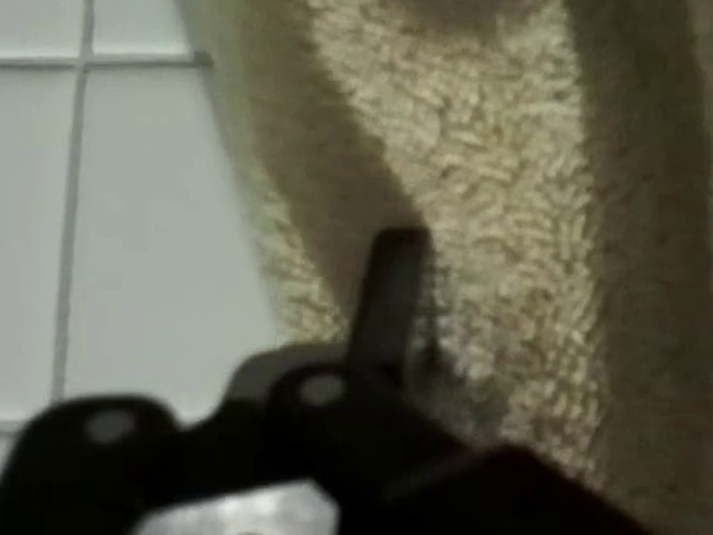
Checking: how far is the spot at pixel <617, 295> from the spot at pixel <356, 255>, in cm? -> roughly 3.9 cm
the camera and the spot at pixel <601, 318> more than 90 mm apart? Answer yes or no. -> yes
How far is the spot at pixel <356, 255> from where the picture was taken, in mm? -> roughly 179 mm
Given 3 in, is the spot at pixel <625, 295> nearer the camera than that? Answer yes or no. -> no
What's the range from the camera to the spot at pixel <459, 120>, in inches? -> roughly 6.6 in
